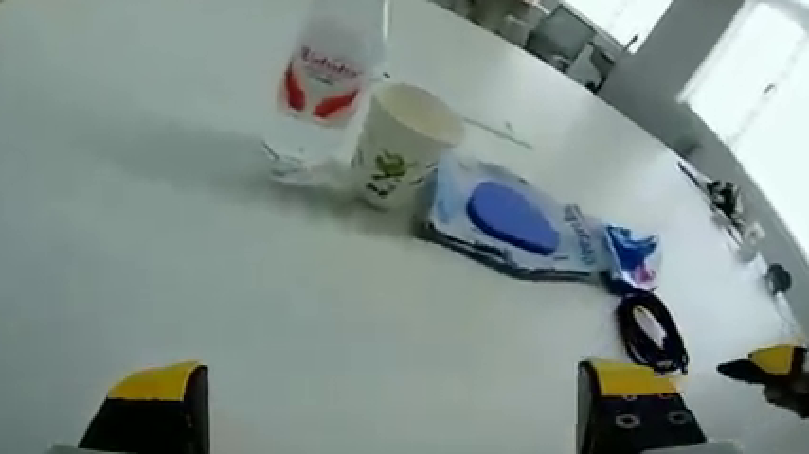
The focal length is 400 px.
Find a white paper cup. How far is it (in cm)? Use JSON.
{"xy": [404, 144], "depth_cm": 26.9}
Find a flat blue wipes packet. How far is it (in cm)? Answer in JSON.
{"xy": [516, 222], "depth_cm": 36.8}
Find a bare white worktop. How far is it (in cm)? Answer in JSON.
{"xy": [59, 216], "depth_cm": 17.9}
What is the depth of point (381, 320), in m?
0.243
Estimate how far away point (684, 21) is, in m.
2.280
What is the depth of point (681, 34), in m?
2.310
